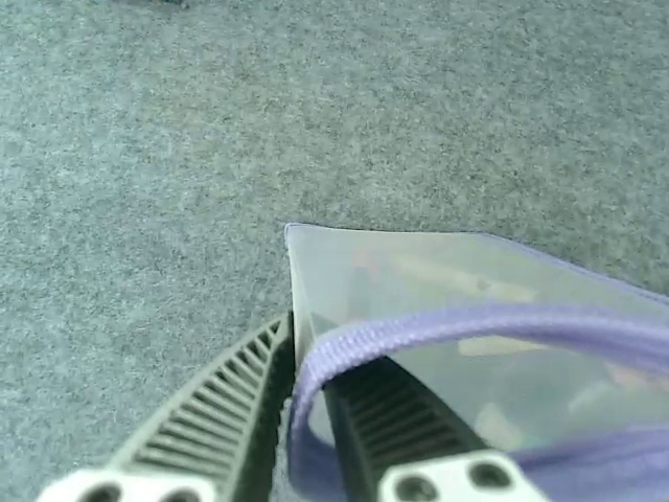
Query: I want to know how far the point at (395, 265) is from the camera. I need it in centimeters. Tell me briefly.
Result: Around 27.7 cm.
Query: I want to know how far the point at (182, 307) is from the camera. I need it in centimeters. Tell me briefly.
Result: Around 28.4 cm.
Query: I want to know how far the purple pouch at (469, 294) is from the camera. I need it in centimeters. Tell me briefly.
Result: Around 26.9 cm.
